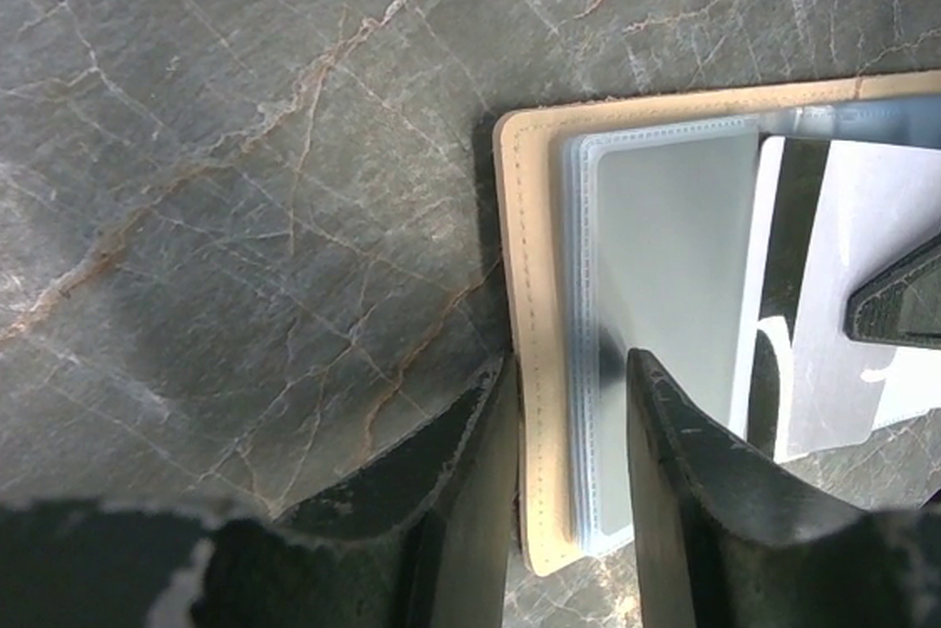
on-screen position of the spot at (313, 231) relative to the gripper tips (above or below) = above
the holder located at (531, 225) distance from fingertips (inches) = 1.2
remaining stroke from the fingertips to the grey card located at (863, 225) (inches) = 1.7
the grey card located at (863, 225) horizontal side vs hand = right
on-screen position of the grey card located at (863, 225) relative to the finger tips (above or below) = above
